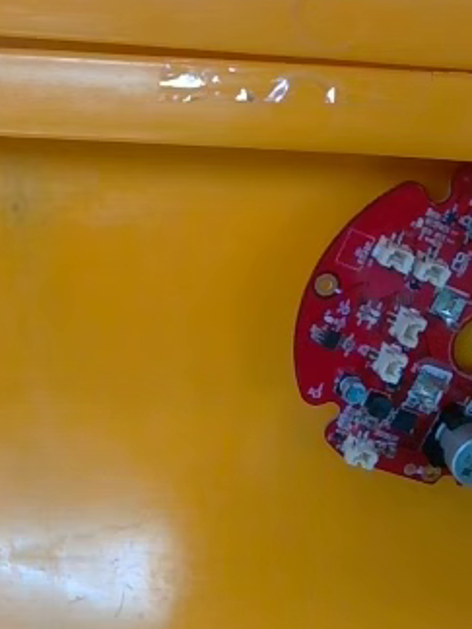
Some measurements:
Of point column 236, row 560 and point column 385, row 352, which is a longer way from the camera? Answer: point column 236, row 560
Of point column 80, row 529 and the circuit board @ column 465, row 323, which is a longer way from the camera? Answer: point column 80, row 529
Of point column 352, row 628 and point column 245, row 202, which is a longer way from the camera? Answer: point column 352, row 628
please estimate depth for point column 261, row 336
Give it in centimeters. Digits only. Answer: 21.7
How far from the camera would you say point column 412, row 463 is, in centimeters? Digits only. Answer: 21.7
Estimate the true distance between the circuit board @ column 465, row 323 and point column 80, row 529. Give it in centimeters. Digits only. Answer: 13.3
